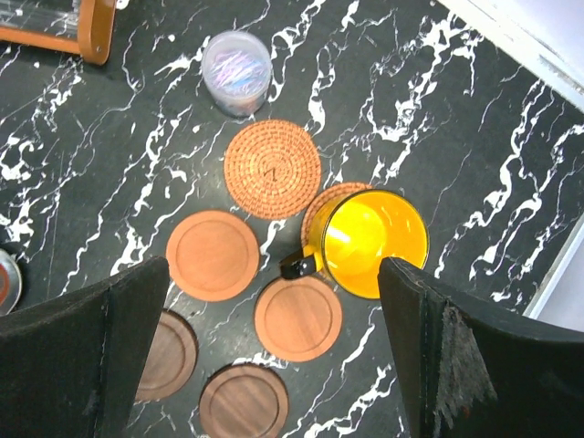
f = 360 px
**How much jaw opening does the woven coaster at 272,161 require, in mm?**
96 mm

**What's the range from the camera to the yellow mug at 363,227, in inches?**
14.2 in

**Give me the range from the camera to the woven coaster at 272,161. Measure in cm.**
35.5 cm

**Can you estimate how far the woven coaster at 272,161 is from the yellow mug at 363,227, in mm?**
112 mm

